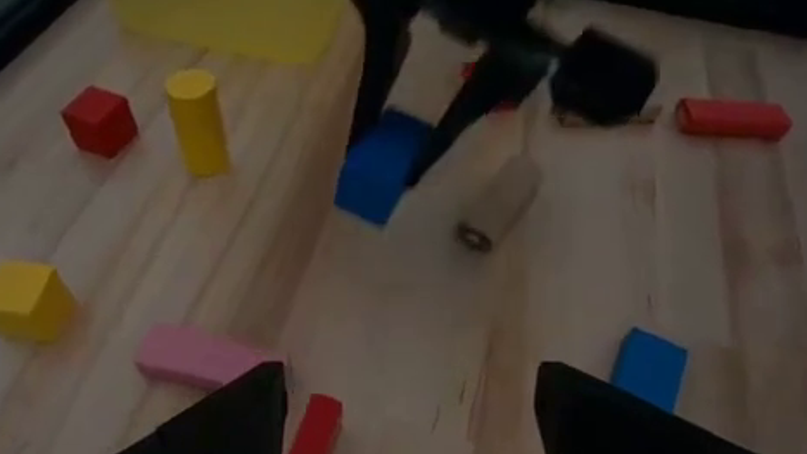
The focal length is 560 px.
How should the jaws travel relative to themselves to get to the red bar located at <320, 425>?
Left: 3.0 centimetres, down: 8.2 centimetres and forward: 11.5 centimetres
Tell me the horizontal and vertical moves to align the end effector with the small blue cube located at <382, 154>.
Left: 0.2 centimetres and up: 2.7 centimetres
What is the forward (approach-axis) distance from the jaw tips to the small yellow cube located at <25, 304>?
Around 15.5 centimetres
